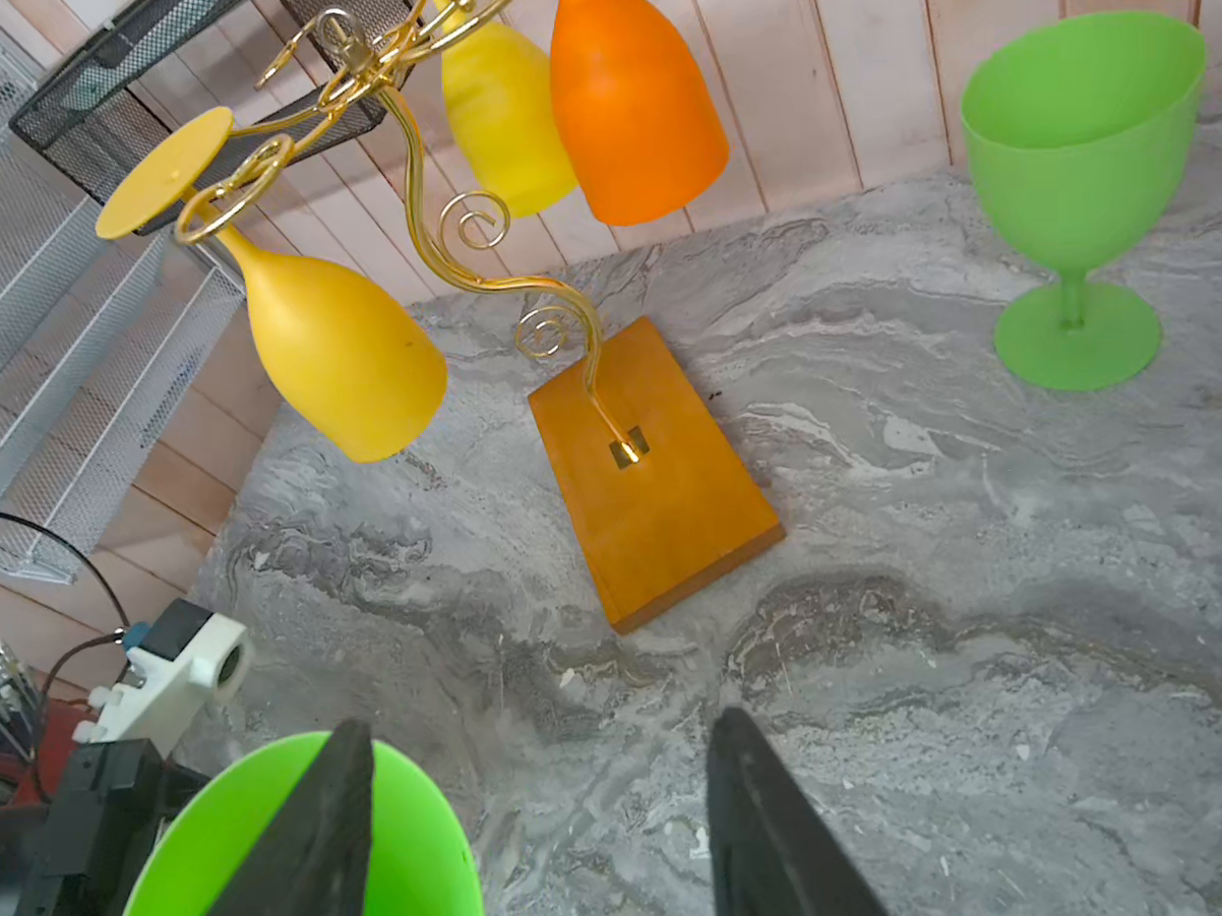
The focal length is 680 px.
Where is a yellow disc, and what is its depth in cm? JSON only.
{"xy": [160, 179], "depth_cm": 30.5}
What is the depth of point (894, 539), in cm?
38.6
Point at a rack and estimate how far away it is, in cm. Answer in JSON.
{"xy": [45, 344], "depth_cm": 68.3}
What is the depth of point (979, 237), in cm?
46.7
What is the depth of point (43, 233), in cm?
70.5
